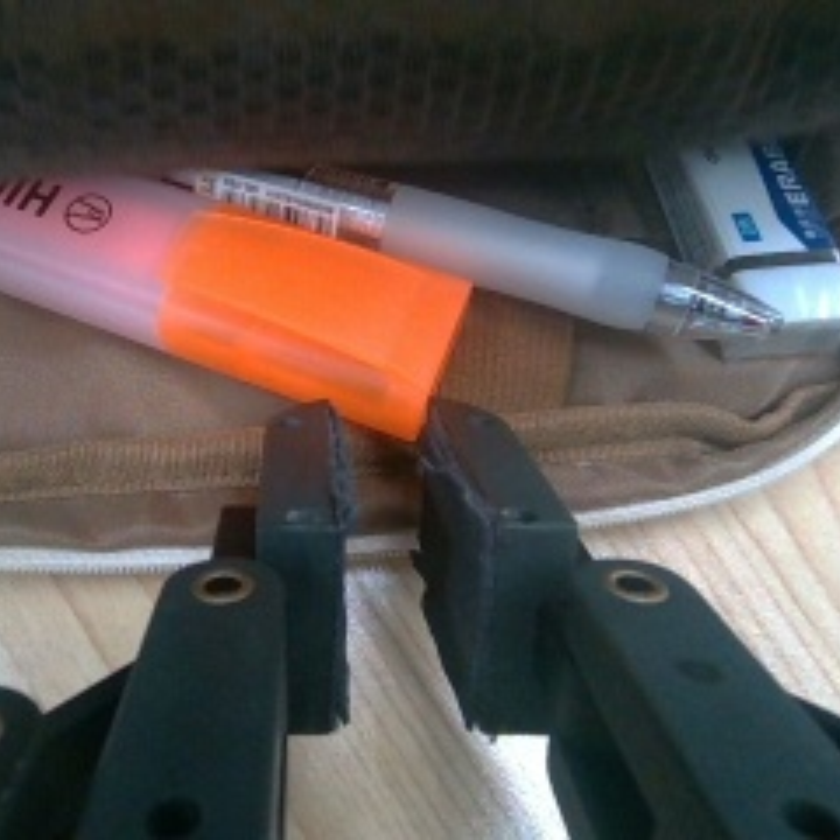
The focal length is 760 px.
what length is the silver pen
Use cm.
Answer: 8.1 centimetres
